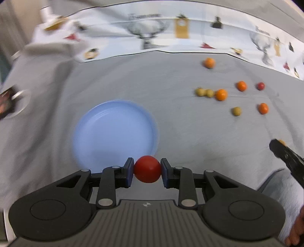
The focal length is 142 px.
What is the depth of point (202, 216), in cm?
5.1
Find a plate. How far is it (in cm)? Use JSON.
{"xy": [113, 115], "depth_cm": 35.2}
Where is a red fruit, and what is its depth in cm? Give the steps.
Position in the image: (147, 169)
Endpoints: (147, 155), (147, 183)
Apparent size = 183 - 155 = 28 px
Actual size ≈ 2.7 cm
Depth = focal length * actual size / apparent size = 142 * 2.7 / 28 = 13.7 cm
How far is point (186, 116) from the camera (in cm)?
36.2
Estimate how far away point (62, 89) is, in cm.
38.4
